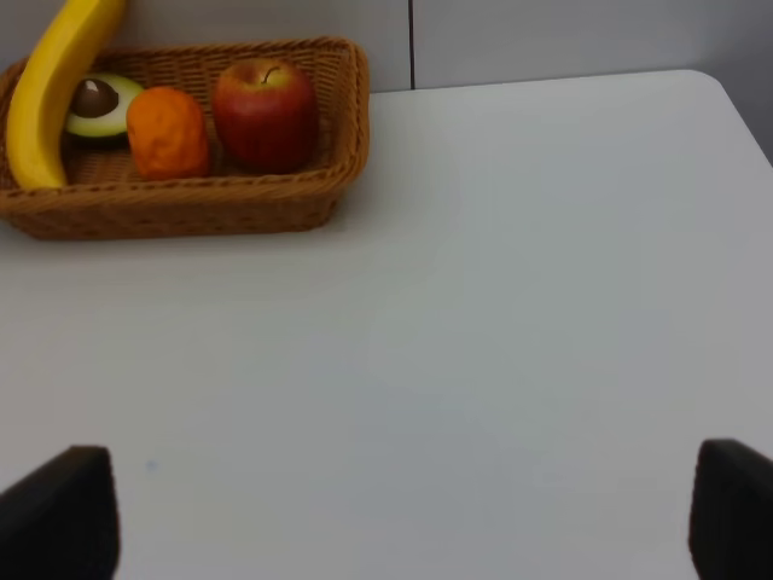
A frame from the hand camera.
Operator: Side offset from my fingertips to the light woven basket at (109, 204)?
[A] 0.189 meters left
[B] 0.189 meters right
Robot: [A]
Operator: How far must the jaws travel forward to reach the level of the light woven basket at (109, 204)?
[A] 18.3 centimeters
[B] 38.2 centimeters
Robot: [B]
